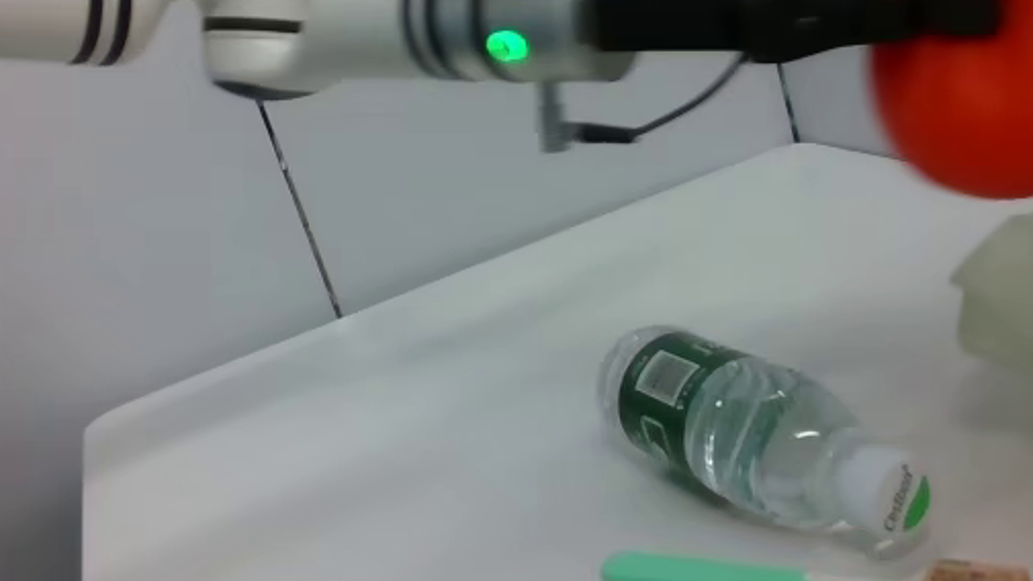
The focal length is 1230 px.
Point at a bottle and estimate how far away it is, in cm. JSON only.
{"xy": [727, 416], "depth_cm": 49.9}
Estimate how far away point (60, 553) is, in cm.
91.6
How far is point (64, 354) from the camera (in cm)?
88.8
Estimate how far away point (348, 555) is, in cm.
58.5
